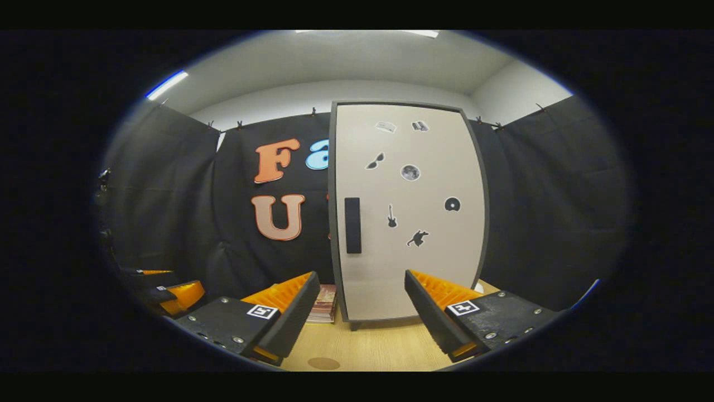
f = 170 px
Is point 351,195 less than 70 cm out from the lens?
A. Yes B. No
A
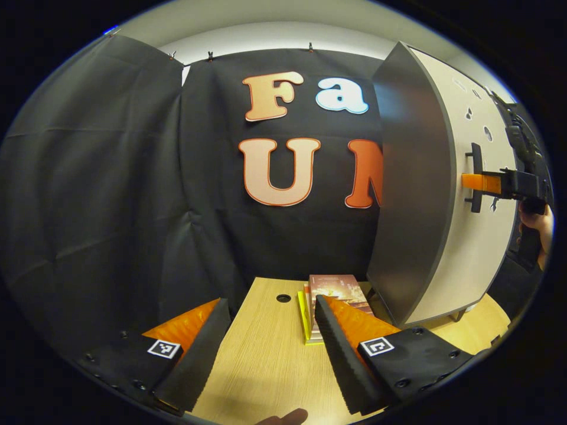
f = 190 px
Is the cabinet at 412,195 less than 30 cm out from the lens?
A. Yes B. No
B
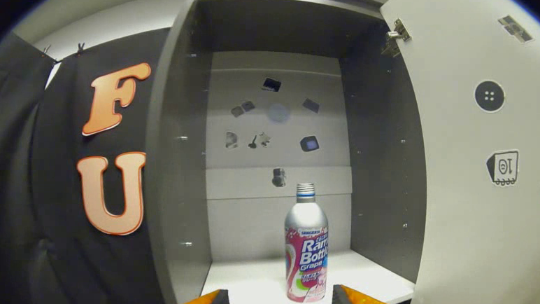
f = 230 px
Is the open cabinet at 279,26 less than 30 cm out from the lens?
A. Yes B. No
B
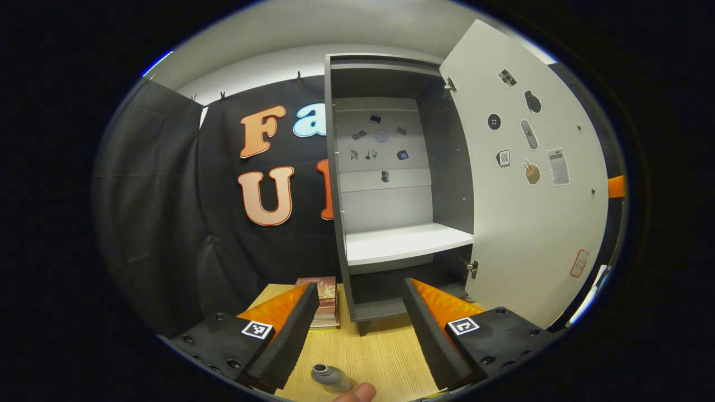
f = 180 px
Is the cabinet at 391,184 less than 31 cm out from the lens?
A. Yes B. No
B
